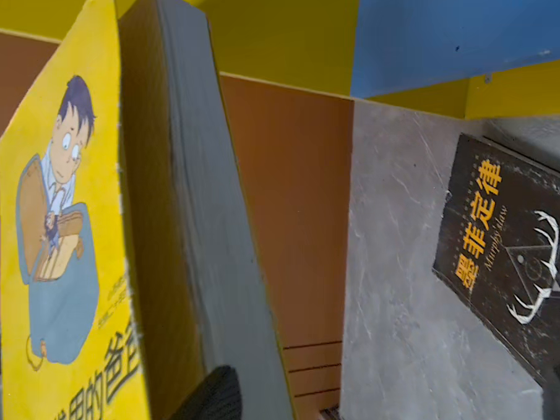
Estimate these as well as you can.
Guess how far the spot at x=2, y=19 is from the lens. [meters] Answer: The spot at x=2, y=19 sits about 0.295 meters away.
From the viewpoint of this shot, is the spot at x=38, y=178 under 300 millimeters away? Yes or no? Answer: Yes.
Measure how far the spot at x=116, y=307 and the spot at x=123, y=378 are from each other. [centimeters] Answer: approx 2.0 centimeters
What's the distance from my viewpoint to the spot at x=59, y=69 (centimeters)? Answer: Close to 21.3 centimeters.
